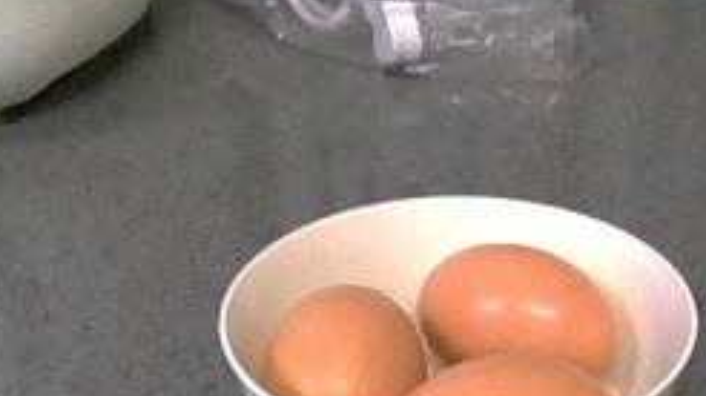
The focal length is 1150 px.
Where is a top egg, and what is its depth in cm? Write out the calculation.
Pixel: (495, 299)
Endpoints: (420, 298), (612, 314)
Size in pixels = √((612 - 420)² + (314 - 298)²) = 193 px
Actual size ≈ 5.3 cm
Depth = focal length · actual size / size in pixels = 1150 · 5.3 / 193 = 31.6 cm
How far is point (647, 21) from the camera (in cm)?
64.7
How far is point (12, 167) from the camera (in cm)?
46.6
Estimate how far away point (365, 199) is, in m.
0.45
